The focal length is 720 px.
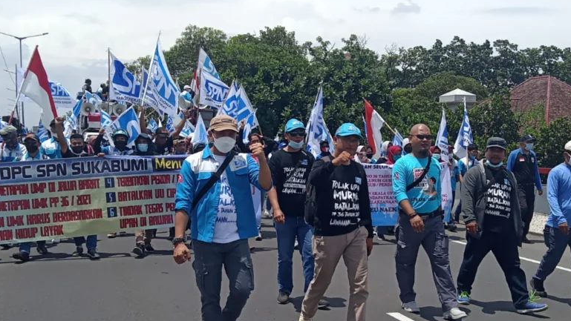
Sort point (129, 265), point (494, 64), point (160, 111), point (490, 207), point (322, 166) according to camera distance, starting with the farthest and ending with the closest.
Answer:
point (494, 64) → point (160, 111) → point (129, 265) → point (490, 207) → point (322, 166)

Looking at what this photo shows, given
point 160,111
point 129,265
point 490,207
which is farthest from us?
point 160,111

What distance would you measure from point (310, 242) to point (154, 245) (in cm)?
484

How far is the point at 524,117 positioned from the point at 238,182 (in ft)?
77.9

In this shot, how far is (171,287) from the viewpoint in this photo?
823 centimetres

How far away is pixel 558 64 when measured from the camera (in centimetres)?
7230

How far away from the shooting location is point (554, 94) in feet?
134

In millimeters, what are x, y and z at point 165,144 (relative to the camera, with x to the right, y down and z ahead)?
(-2145, -275, 12973)

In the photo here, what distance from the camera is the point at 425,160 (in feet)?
22.6

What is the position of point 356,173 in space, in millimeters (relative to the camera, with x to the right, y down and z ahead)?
(593, 112, 6026)

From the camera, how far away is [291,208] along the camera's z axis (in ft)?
24.3

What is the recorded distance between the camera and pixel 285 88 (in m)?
29.1

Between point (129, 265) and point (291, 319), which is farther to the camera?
point (129, 265)

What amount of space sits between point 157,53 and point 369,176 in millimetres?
5450

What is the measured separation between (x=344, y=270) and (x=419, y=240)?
2.69m

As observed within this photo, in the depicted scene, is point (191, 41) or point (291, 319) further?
point (191, 41)

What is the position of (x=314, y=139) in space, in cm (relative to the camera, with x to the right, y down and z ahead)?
(56, -40, 1383)

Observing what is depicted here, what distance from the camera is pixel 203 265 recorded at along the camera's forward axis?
5.20 m

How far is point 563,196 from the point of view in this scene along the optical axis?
298 inches

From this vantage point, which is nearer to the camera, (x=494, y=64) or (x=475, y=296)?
(x=475, y=296)

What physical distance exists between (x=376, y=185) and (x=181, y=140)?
3.50 meters

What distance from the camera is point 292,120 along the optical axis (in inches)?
303

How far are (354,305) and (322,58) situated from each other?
26219mm
